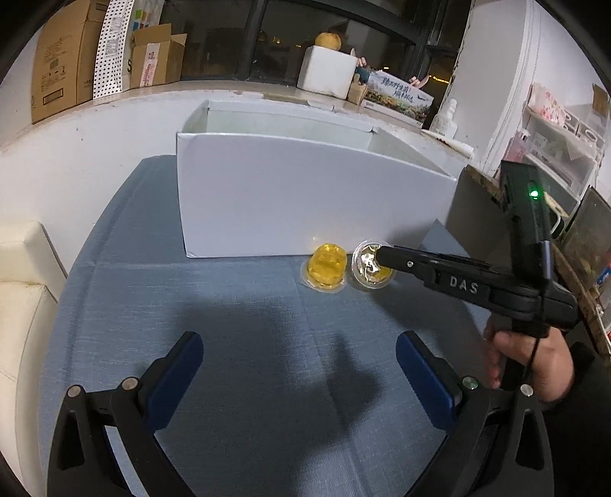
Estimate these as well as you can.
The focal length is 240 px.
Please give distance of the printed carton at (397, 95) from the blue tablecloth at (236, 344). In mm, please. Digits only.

892

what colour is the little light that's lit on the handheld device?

the little light is green.

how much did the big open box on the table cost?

i can't tell what the box cost from a photo.

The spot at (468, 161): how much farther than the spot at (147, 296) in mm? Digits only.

374

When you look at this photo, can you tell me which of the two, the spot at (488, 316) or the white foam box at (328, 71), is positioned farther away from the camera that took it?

white foam box at (328, 71)

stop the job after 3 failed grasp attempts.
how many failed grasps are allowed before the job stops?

3 failed grasps

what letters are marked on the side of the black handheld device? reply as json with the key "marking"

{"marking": "DAS"}

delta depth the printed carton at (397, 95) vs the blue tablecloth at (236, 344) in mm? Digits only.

461

